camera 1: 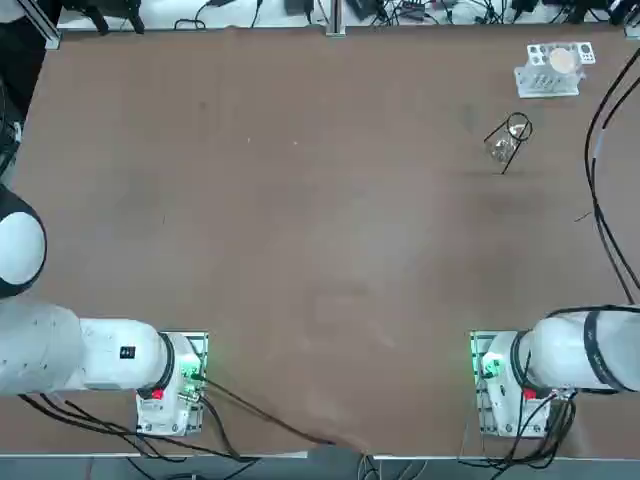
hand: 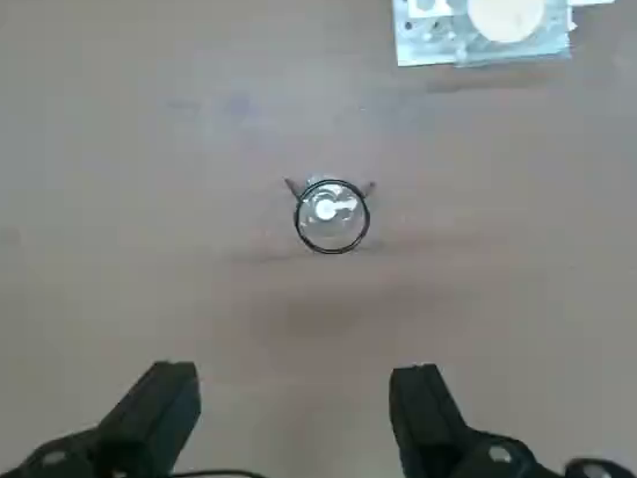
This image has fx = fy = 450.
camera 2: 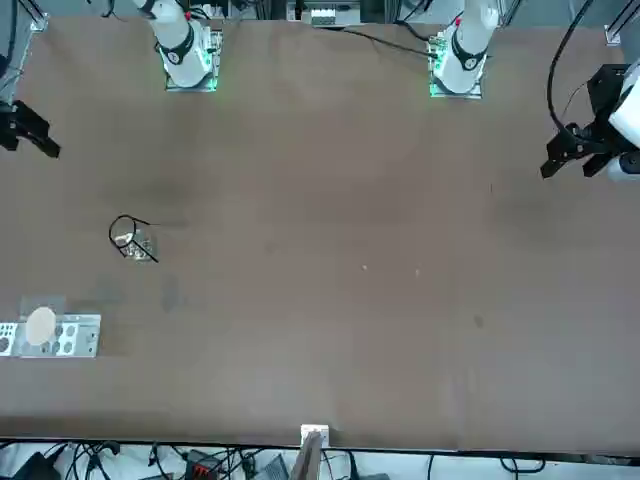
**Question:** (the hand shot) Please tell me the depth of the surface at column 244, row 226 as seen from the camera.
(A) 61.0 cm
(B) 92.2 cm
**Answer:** A

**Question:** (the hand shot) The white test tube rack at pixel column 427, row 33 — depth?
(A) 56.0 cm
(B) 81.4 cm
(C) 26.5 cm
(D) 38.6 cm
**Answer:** A

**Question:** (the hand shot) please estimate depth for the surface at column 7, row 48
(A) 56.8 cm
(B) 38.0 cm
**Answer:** A

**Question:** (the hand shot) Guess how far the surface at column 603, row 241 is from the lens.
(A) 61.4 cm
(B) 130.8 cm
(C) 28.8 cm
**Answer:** A

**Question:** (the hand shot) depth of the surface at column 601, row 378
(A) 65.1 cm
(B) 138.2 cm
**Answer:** A

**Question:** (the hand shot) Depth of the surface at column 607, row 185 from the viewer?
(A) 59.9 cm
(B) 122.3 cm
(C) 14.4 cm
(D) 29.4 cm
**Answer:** A

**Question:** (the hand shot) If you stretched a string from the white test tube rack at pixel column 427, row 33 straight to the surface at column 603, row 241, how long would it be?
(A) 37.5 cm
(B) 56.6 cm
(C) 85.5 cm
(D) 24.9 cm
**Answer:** A

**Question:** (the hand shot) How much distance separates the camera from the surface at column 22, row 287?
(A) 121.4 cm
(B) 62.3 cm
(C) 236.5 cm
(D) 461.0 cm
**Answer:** B

